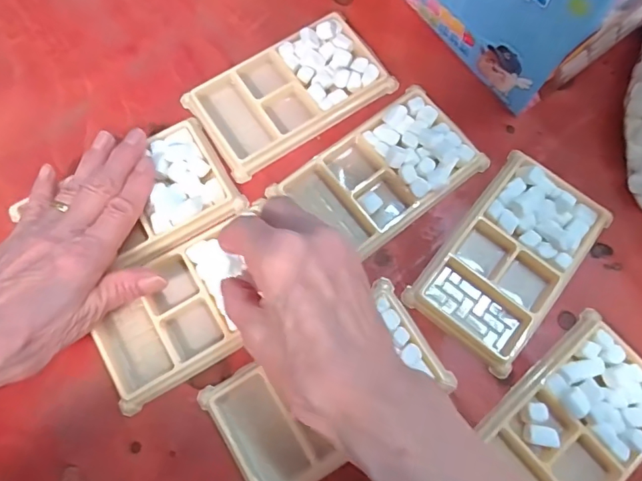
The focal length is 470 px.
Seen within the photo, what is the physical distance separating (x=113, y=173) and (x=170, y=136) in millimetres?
50

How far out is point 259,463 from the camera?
0.28m

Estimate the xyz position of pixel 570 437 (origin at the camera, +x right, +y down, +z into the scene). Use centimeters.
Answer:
(14.7, 11.6, 27.7)

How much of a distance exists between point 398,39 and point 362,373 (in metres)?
0.28

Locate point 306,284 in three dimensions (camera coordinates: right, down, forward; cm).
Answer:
(-0.6, 1.9, 20.0)

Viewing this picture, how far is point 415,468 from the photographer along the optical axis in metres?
0.18

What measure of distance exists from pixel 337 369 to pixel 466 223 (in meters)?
0.17

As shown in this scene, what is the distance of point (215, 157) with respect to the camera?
0.33 metres

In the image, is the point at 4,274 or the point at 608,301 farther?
the point at 608,301

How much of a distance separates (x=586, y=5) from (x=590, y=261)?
6.38 inches

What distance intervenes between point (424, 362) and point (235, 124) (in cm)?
20.8

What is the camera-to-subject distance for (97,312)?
0.27 metres

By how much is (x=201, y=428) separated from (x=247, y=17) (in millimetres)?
299

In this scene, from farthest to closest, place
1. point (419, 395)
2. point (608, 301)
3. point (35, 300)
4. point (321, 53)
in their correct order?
point (321, 53)
point (608, 301)
point (35, 300)
point (419, 395)

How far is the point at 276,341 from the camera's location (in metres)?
0.20

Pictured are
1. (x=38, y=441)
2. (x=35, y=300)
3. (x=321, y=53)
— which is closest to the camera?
(x=35, y=300)

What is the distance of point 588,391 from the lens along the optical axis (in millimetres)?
280

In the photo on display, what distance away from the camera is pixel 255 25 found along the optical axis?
1.206 feet

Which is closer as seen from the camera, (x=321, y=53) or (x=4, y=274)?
(x=4, y=274)

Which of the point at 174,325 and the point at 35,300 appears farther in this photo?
the point at 174,325

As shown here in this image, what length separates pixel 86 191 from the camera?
287mm

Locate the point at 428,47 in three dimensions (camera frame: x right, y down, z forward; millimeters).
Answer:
(83, -150, 363)

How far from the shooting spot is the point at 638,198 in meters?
0.32
